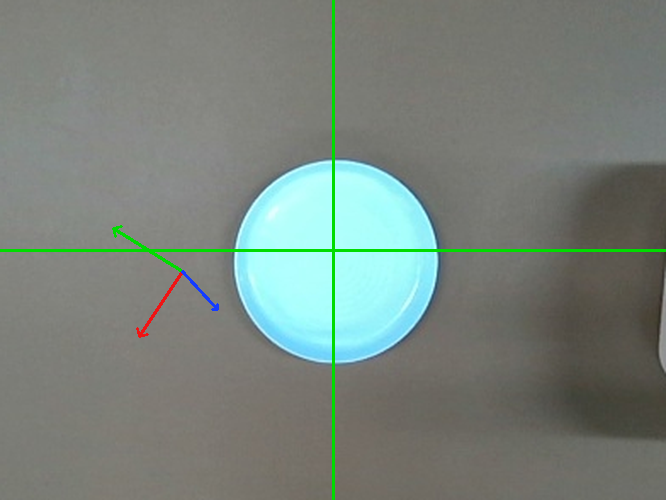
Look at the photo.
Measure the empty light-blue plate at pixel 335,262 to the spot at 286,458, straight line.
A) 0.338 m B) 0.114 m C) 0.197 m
C)
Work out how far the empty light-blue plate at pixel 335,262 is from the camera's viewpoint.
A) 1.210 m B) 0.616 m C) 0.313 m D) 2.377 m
B)
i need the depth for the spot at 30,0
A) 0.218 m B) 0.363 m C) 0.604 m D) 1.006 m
C)
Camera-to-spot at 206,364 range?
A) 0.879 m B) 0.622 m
B)
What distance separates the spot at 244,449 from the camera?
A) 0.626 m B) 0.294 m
A)
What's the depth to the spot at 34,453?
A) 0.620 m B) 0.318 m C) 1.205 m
A)
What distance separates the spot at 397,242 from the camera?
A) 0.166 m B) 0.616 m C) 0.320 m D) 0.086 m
B)
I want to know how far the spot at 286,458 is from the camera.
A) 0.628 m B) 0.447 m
A)
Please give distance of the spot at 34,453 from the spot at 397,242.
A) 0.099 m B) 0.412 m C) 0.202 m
B)
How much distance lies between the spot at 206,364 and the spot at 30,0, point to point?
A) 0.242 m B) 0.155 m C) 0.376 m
C)
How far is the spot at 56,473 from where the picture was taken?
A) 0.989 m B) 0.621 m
B)
